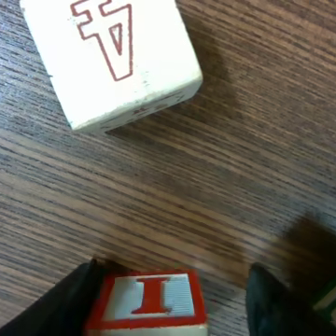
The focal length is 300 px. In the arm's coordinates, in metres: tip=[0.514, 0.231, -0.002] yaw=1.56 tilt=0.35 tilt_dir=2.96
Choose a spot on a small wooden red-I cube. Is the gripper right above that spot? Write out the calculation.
Small wooden red-I cube: pixel (148, 301)
Where the gripper would land: (171, 278)
Offset right in the picture ≈ -0.007 m
Offset up in the picture ≈ 0.000 m
Picture right, in the arm's axes = (cos(yaw), sin(yaw)) = (cos(1.56), sin(1.56)) = (0.011, 1.000)
Picture up, in the arm's axes = (-sin(yaw), cos(yaw)) = (-1.000, 0.011)
Move = offset right × picture right + offset up × picture up = -0.007 × (0.011, 1.000) + 0.000 × (-1.000, 0.011) = (0.000, -0.007) m
Target = tip + move = (0.514, 0.231) + (0.000, -0.007) = (0.514, 0.224) m
Distance to move = √(0.000² + (-0.007)²) = 0.007 m
Lined up (within 0.02 m)? 0.007 < 0.02, so yes
